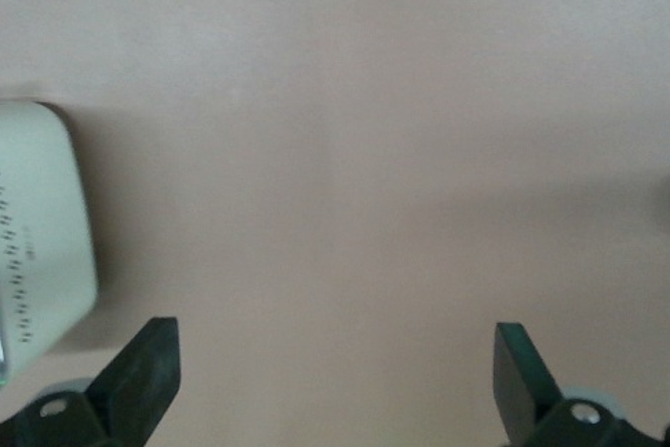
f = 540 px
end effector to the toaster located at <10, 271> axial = 27.5 centimeters.
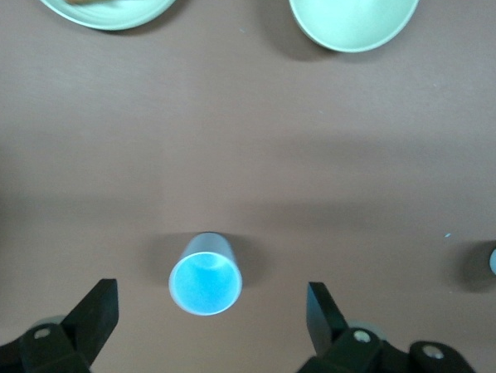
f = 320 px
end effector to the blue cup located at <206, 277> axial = 24.4 centimeters.
